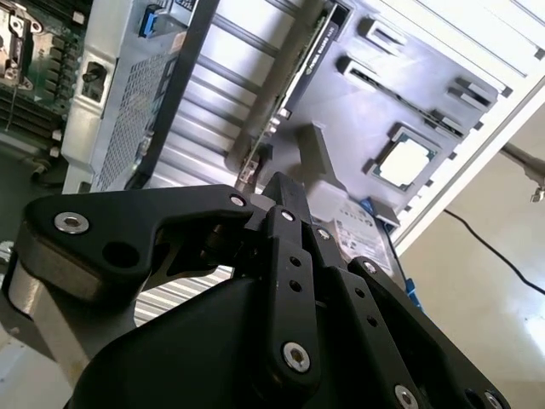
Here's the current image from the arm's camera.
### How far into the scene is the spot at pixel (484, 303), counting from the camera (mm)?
Maybe 1653 mm.

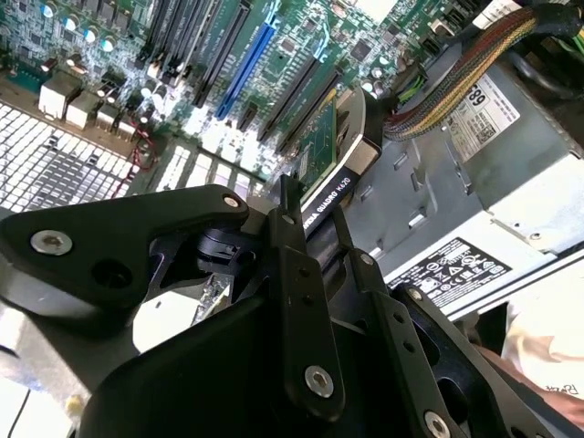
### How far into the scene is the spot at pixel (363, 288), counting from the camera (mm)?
Maybe 107 mm.

